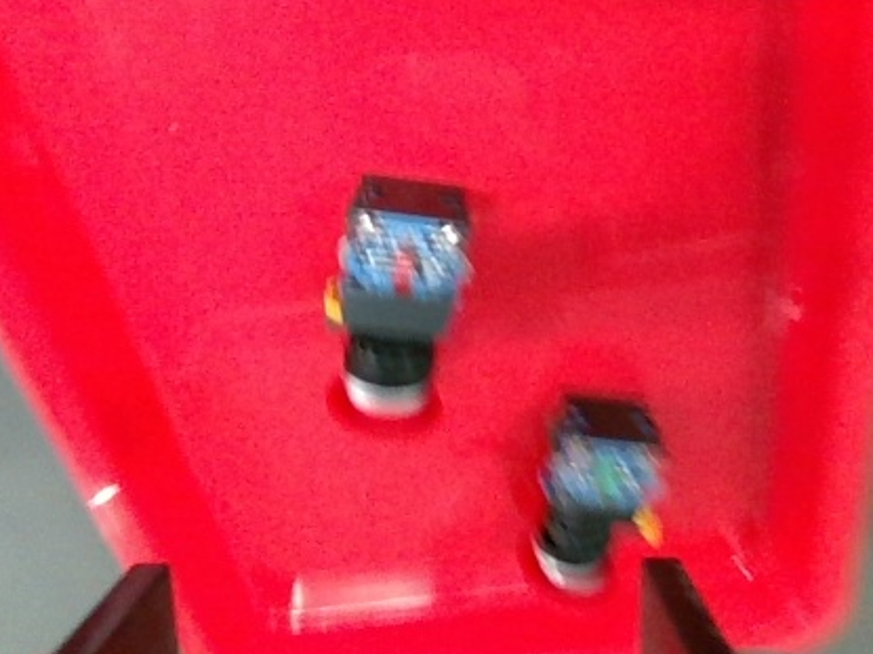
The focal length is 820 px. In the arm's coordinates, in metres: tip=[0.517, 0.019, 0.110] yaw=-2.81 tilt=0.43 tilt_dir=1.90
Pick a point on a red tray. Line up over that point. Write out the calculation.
Red tray: at (135, 26)
Where the gripper would land: (426, 363)
Gap right in the picture ≈ -0.076 m
Gap up in the picture ≈ 0.094 m
Picture right, in the arm's axes = (cos(yaw), sin(yaw)) = (cos(-2.81), sin(-2.81)) = (-0.946, -0.326)
Picture up, in the arm's axes = (-sin(yaw), cos(yaw)) = (0.326, -0.946)
Move = gap right × picture right + gap up × picture up = -0.076 × (-0.946, -0.326) + 0.094 × (0.326, -0.946) = (0.103, -0.064) m
Goal = tip + move = (0.517, 0.019) + (0.103, -0.064) = (0.620, -0.045) m
Length of the move = √(0.103² + (-0.064)²) = 0.121 m
Lined up before moving (within 0.02 m)? 0.121 ≥ 0.02, so no
